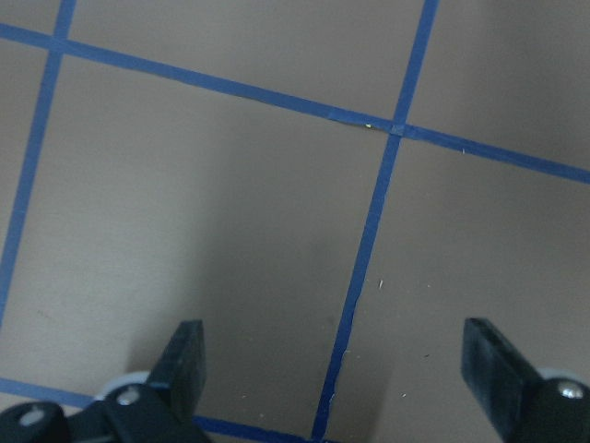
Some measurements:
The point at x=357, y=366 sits 0.317 metres from the camera.
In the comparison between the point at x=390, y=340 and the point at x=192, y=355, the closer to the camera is the point at x=192, y=355.
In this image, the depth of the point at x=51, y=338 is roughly 0.301 metres.
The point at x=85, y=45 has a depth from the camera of 0.293 metres.
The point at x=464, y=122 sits 0.315 metres from the camera.
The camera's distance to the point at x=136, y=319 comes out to 0.304 metres.
